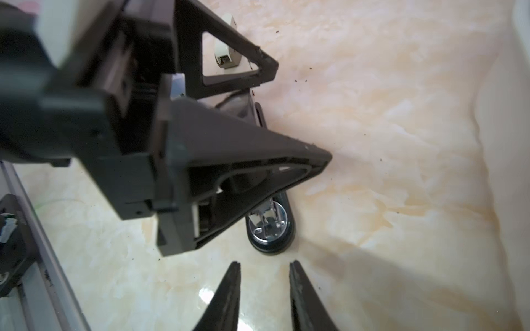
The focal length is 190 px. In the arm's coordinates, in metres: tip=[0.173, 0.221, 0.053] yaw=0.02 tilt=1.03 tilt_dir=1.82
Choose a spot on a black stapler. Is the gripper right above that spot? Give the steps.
Black stapler: at (269, 230)
Where the gripper would land: (285, 273)
Offset right in the image ~ -0.006 m
Offset up in the image ~ 0.026 m
Image right, in the arm's axes = (cos(yaw), sin(yaw)) = (cos(0.02), sin(0.02)) = (1.000, 0.020)
Image up, in the arm's axes = (-sin(yaw), cos(yaw)) = (-0.020, 1.000)
Move = offset right * image right + offset up * image up = -0.006 * (1.000, 0.020) + 0.026 * (-0.020, 1.000) = (-0.007, 0.026) m
New position = tip + move = (0.173, 0.221) + (-0.007, 0.026) = (0.166, 0.247) m
Distance to move = sqrt((-0.007)**2 + 0.026**2) = 0.027 m
Lined up (within 0.02 m)? 0.027 >= 0.02, so no
